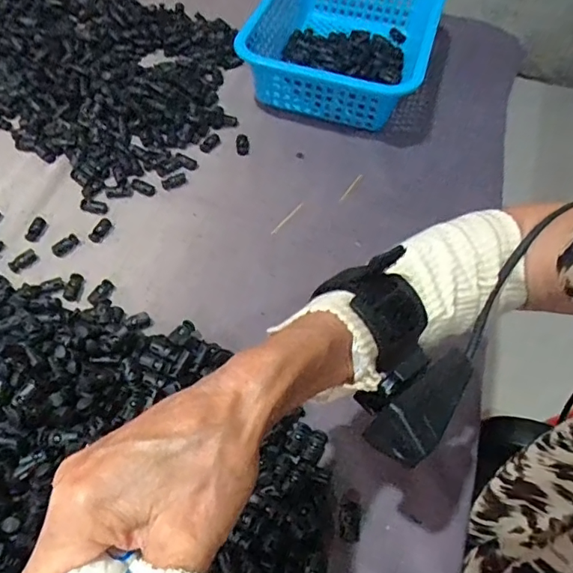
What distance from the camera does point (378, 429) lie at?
0.262 metres

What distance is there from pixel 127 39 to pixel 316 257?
434 mm

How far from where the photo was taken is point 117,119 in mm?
614

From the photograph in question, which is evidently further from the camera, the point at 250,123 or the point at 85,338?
the point at 250,123

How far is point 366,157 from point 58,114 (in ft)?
1.252

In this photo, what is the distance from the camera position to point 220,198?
22.51 inches

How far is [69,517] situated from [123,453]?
2.7 cm

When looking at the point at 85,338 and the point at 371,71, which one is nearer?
the point at 85,338

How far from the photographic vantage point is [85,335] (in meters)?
0.417

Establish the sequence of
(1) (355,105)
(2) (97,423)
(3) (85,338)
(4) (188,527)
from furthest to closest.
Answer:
(1) (355,105) > (3) (85,338) > (2) (97,423) > (4) (188,527)

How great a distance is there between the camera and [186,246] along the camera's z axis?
529mm

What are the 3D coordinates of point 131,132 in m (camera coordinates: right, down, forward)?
(-0.188, -0.185, 0.611)

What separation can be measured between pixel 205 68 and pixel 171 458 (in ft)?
2.081

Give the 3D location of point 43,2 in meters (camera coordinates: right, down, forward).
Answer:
(-0.356, -0.414, 0.739)

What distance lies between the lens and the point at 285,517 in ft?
1.175

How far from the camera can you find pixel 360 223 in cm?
56.9

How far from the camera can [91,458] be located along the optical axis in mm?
184

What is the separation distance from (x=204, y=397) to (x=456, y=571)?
27.2 centimetres

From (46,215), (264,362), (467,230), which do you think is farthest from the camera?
(46,215)

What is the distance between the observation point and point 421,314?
267mm

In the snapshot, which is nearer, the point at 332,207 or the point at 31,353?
the point at 31,353

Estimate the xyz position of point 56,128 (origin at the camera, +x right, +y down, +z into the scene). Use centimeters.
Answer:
(-27.7, -19.0, 60.2)
